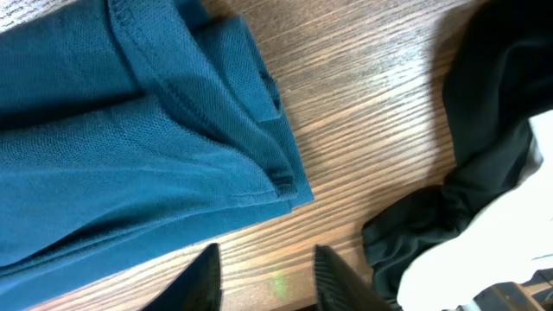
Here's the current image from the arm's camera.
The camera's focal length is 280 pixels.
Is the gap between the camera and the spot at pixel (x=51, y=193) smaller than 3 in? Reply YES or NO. NO
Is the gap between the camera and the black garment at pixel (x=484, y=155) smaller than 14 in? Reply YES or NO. YES
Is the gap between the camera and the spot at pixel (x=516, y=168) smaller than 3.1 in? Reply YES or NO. NO
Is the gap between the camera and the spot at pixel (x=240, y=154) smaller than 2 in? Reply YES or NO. NO
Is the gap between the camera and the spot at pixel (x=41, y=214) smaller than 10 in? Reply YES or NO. YES
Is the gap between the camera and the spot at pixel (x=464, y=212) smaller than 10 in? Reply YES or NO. YES
